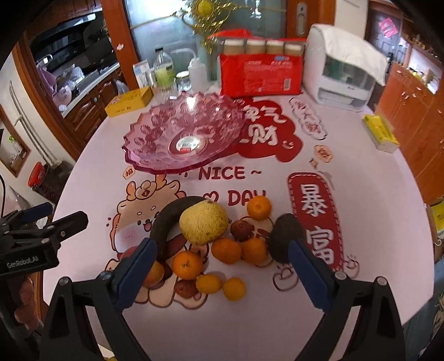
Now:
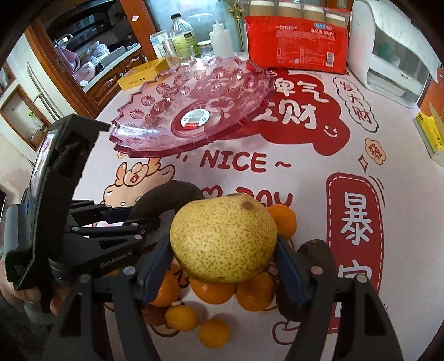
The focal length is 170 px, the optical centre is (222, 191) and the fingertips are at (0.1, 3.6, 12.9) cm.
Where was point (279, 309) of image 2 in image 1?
[274, 263]
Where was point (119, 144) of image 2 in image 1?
[137, 166]
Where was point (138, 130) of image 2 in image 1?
[145, 154]
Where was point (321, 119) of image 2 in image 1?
[280, 136]
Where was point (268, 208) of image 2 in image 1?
[250, 200]
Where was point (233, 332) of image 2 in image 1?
[247, 285]
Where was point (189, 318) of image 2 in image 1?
[215, 280]
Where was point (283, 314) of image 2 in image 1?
[277, 266]
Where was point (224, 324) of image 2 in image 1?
[239, 280]
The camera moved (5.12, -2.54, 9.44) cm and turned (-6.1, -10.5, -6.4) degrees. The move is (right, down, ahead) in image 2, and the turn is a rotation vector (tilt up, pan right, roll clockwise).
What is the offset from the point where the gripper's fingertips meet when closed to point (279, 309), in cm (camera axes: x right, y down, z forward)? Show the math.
In image 1: (274, 263)
Lens distortion: too large to triangulate
Estimated depth ≈ 11.9 cm
Right of the camera ≈ 5.1 cm
Down from the camera ≈ 10.6 cm
From the fingertips = (right, down, depth) - fingertips = (5.1, 10.6, 11.9) - (0.1, 3.6, 12.9) = (5.0, 7.0, -1.0) cm
If I closed now, would that point be between the fingertips? no
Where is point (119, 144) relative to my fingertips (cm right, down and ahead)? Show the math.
In image 1: (137, 166)
Lens distortion: too large to triangulate
Estimated depth ≈ 19.6 cm
Right of the camera ≈ -14.2 cm
Down from the camera ≈ -6.4 cm
From the fingertips = (right, down, depth) - fingertips = (-14.2, -6.4, 19.6) - (0.1, 3.6, 12.9) = (-14.3, -10.0, 6.7) cm
If I closed now, would that point be between the fingertips? no
